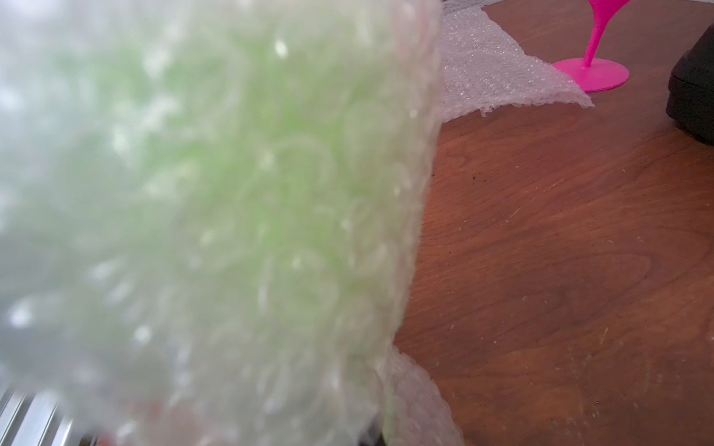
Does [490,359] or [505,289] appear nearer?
[490,359]

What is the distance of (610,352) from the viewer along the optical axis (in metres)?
0.148

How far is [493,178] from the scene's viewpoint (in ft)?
0.761

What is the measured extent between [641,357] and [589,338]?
0.063 feet

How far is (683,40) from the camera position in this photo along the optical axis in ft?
0.998

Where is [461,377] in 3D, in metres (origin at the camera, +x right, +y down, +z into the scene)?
(0.051, 0.071, 0.151)

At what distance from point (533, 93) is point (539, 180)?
11.3cm

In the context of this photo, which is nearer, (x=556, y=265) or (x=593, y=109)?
(x=556, y=265)

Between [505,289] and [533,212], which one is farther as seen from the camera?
[533,212]

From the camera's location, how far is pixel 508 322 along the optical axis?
6.44 inches

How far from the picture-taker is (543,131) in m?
0.255

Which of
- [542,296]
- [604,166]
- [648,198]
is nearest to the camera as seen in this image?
[542,296]

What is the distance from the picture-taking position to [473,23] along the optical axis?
1.404 ft

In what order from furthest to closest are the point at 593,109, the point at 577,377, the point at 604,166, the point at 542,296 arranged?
the point at 593,109, the point at 604,166, the point at 542,296, the point at 577,377

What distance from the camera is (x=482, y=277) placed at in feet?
0.598

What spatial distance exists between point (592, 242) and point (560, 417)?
98mm

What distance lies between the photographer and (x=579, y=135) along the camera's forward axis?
0.802 ft

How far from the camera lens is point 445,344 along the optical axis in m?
0.162

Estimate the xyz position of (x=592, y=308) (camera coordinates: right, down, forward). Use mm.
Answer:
(121, 41, 161)

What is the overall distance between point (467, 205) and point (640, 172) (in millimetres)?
114

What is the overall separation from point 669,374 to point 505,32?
39.0 centimetres

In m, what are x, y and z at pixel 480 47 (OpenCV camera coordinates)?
(0.152, -0.205, 0.370)

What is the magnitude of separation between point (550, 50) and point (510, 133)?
15.5cm
